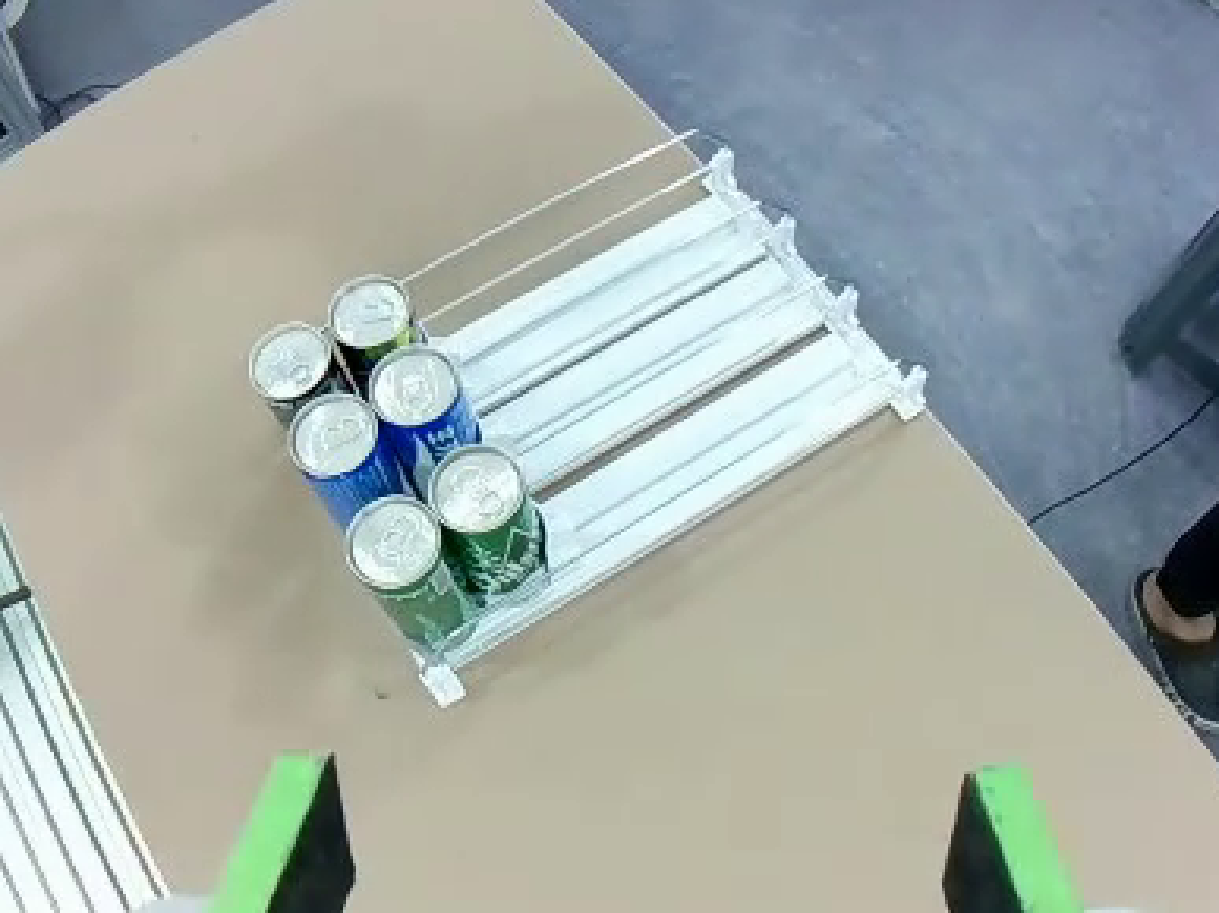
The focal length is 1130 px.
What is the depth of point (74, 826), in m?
0.794
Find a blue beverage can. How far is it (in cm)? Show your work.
Location: (417, 385)
Endpoints: (384, 433), (468, 400)
Apparent size = sqrt((468 - 384)^2 + (433 - 400)^2) = 90 px
Real size: about 5.1 cm
Distance from the camera = focal length * real size / apparent size = 1130 * 5.1 / 90 = 64.0 cm
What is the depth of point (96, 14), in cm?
220.8
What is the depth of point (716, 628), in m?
0.706
